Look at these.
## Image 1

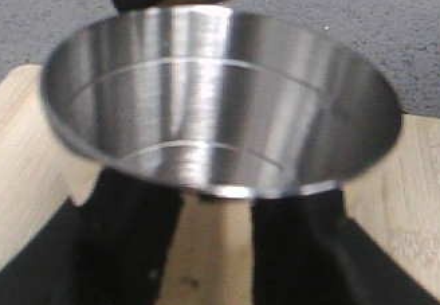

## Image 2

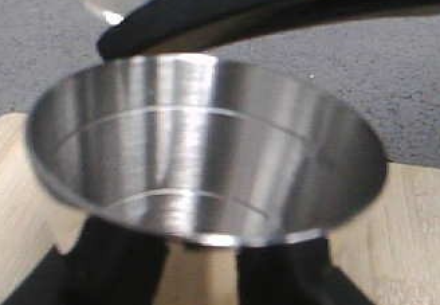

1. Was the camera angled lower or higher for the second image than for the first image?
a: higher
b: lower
a
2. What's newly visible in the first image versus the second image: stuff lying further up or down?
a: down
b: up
a
